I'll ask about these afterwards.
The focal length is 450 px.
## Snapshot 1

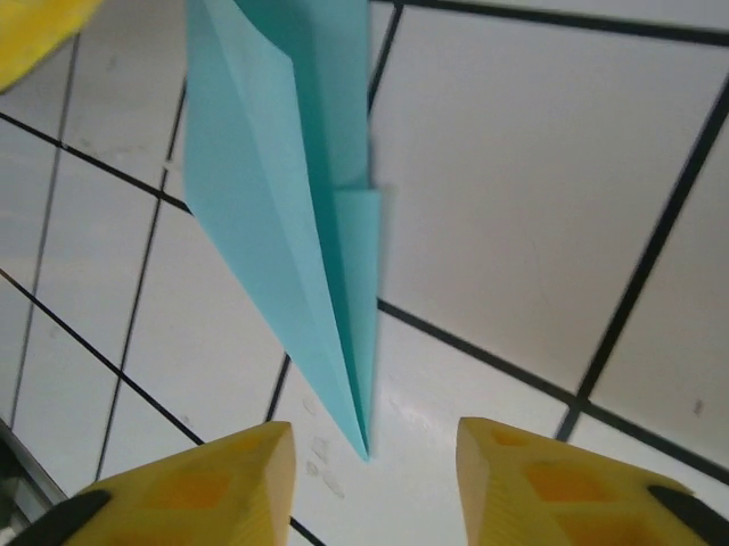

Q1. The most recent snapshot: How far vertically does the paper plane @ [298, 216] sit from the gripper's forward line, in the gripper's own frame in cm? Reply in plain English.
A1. It's 1.5 centimeters up.

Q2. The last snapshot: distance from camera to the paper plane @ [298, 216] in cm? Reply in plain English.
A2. It's about 17.6 centimeters away.

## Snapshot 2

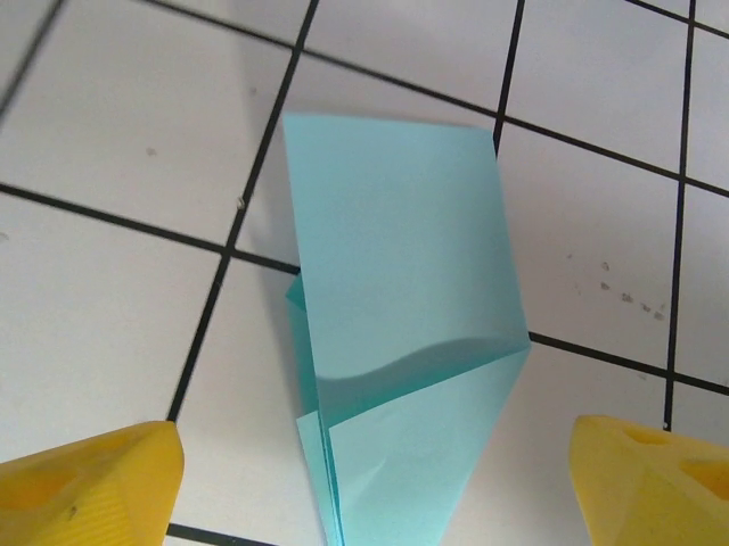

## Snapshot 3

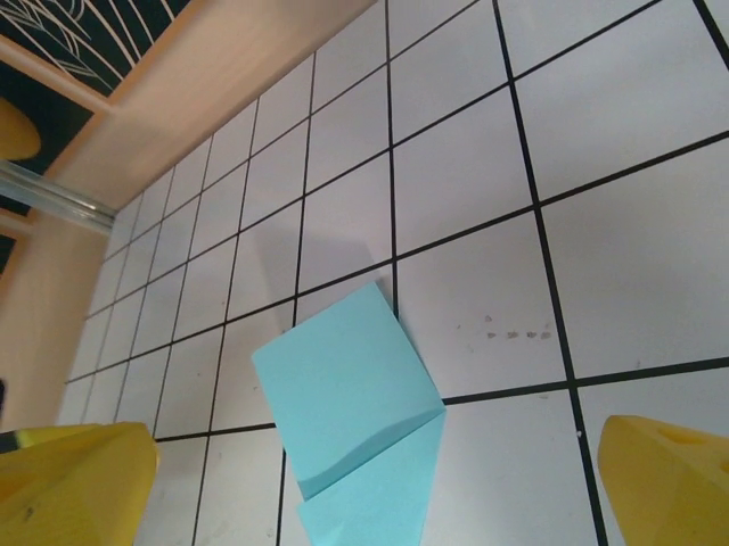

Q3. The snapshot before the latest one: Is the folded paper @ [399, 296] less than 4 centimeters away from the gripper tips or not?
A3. no

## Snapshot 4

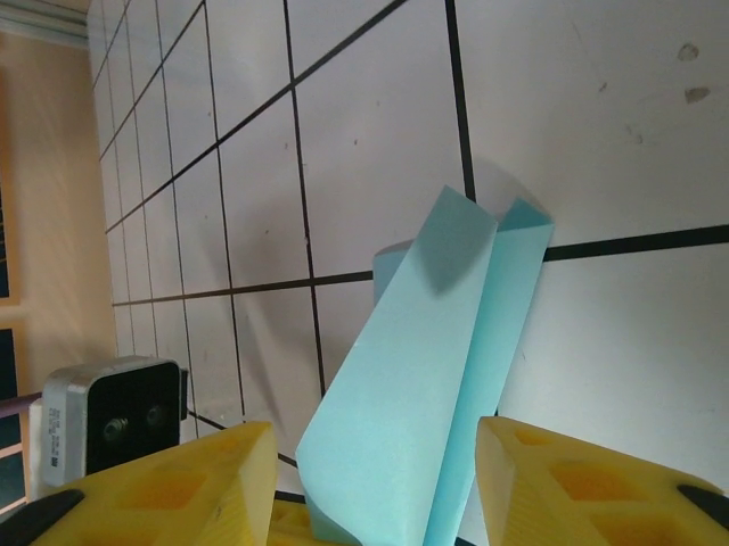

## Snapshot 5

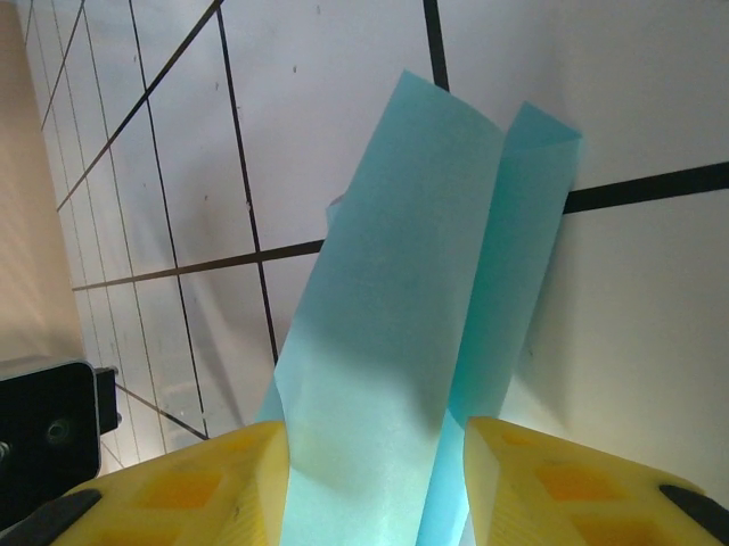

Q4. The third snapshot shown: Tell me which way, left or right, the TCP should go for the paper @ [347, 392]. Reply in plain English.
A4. Left, that's it.

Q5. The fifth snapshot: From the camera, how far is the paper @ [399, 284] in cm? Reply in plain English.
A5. The depth is 8.9 centimeters.

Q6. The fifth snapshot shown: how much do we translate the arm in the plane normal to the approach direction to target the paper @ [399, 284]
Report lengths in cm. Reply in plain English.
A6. Jog 0.5 centimeters to the right and 3.1 centimeters up.

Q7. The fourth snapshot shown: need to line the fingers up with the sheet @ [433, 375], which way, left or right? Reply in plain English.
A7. I'd say right.

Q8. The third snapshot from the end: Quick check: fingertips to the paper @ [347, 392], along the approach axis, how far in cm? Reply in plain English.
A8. That'd be 14.7 centimeters.

